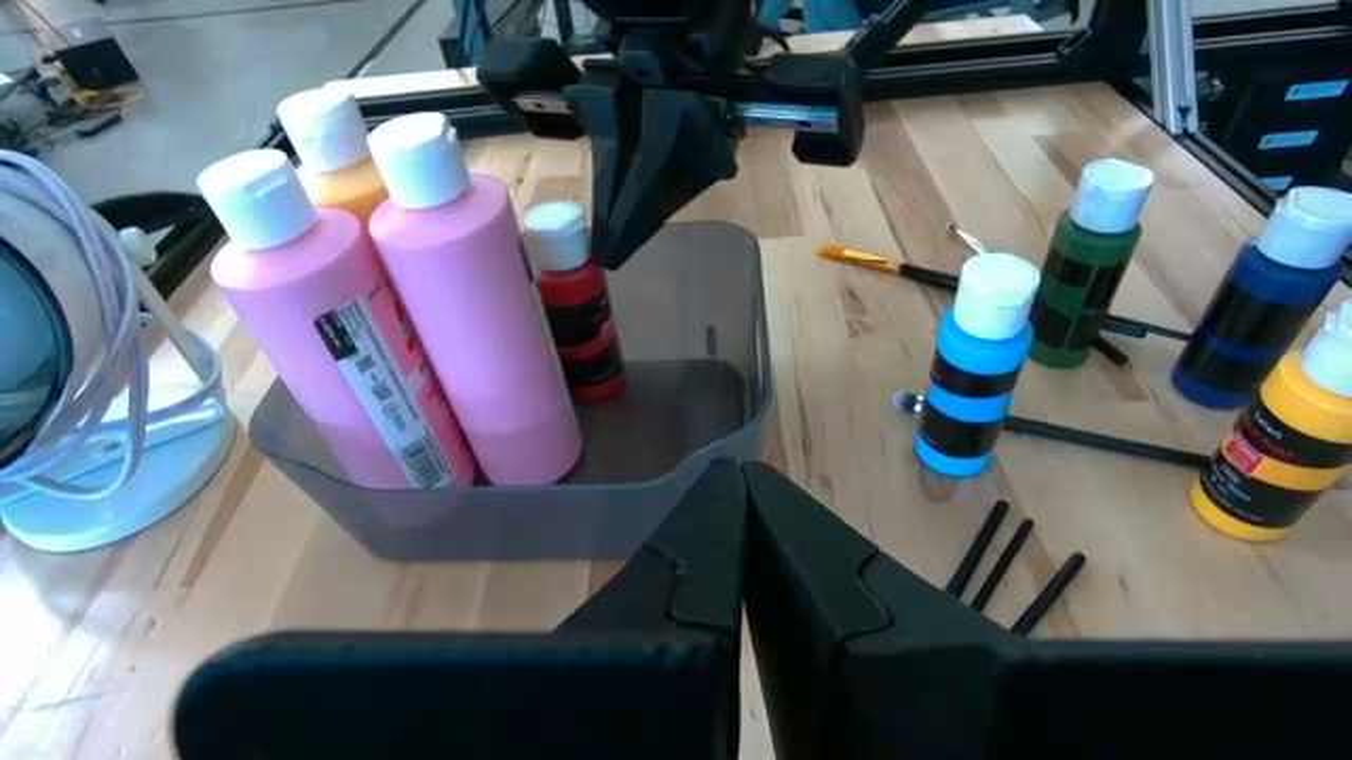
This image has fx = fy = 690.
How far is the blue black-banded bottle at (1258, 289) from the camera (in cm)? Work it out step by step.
Real span ≈ 3.5 cm
Edge pixels: (1229, 269), (1305, 322)
Apparent span = √((1305 - 1229)² + (322 - 269)²) = 93 px
Distance = focal length · real span / apparent span = 690 · 3.5 / 93 = 26.0 cm
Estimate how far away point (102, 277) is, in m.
0.274
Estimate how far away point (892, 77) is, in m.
0.579
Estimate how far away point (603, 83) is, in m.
0.300
